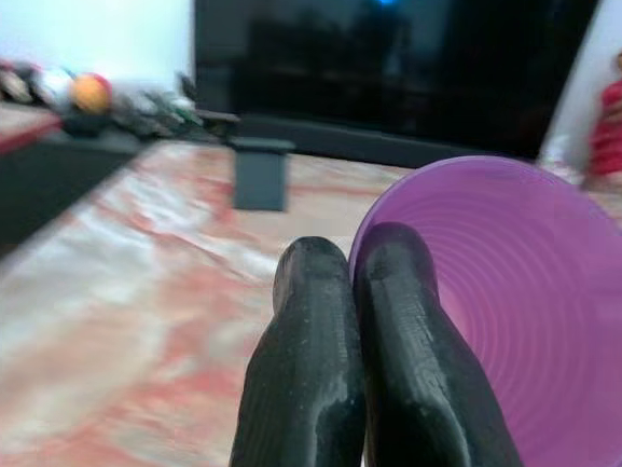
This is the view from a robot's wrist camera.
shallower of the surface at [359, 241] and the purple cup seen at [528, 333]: the surface at [359, 241]
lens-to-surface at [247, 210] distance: 514 mm
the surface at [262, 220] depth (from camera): 498 mm
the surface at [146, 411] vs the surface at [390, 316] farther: the surface at [146, 411]
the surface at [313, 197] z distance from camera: 578 mm
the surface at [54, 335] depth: 298 mm
